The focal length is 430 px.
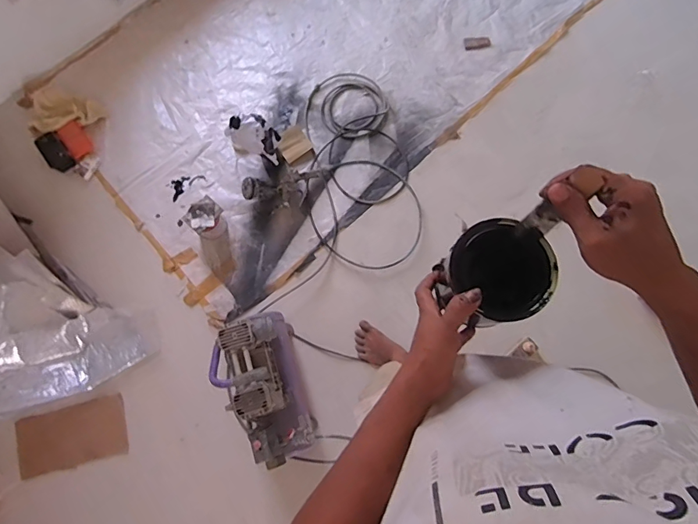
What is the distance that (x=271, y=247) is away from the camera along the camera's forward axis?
1.52 meters

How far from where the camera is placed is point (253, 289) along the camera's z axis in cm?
147.9

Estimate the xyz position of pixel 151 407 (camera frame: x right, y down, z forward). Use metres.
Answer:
(-0.657, 0.483, 1.423)

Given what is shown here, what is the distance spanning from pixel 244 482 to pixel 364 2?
1836 mm

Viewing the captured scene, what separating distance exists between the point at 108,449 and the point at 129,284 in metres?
0.54

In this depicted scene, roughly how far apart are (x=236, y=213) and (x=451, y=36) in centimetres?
107.7

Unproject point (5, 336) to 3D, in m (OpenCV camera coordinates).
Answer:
(-1.043, 0.225, 1.299)

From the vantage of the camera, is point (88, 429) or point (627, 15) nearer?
point (88, 429)

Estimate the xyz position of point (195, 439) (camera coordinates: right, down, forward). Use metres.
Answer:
(-0.511, 0.589, 1.422)

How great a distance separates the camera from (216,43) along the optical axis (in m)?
1.69

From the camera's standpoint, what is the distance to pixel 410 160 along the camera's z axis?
1.56m

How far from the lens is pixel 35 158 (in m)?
1.55

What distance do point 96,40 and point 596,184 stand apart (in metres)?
1.92

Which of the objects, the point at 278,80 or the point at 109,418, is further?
the point at 278,80

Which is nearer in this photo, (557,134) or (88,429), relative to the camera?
(88,429)

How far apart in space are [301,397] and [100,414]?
69.1 centimetres

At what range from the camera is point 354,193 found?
153.7 centimetres

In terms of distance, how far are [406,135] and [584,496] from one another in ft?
4.80

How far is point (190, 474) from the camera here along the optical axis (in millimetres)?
1427

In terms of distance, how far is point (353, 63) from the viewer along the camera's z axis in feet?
5.40

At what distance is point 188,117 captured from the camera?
5.325 ft
